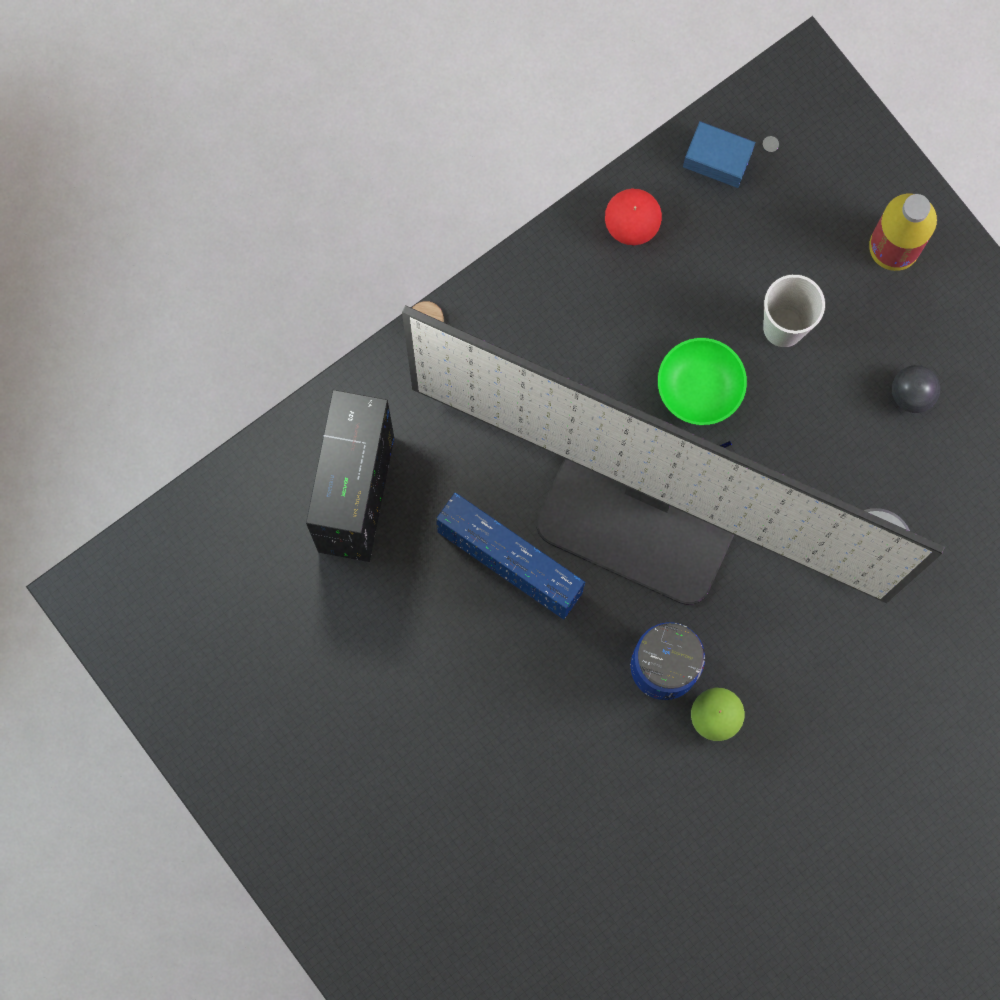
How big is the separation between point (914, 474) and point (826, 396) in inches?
5.49

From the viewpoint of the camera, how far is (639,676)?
295.3 cm

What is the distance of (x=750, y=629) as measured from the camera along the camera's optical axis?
304.8 centimetres

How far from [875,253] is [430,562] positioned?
649 mm

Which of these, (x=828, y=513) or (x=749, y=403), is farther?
(x=749, y=403)

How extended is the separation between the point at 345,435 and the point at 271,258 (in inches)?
44.73

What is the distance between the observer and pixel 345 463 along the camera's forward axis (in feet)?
9.395

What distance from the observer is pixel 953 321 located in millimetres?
3113

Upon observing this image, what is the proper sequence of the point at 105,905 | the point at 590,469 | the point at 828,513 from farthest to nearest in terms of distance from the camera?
the point at 105,905, the point at 590,469, the point at 828,513

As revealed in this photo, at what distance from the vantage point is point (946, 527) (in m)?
3.070

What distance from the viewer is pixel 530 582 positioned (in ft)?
9.697

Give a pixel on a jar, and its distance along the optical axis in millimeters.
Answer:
(667,661), 2926 millimeters

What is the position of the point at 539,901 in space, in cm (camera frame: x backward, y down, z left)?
(-299.2, 46.3, -4.6)

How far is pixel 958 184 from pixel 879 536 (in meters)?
1.478

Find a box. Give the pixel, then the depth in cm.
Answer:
[351, 475], 286.1 cm

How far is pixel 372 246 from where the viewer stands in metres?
3.955

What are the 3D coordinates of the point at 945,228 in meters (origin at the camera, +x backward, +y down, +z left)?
(-3.134, -0.328, -0.538)

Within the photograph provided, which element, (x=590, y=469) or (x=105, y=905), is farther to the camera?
(x=105, y=905)

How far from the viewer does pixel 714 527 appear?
3.058m
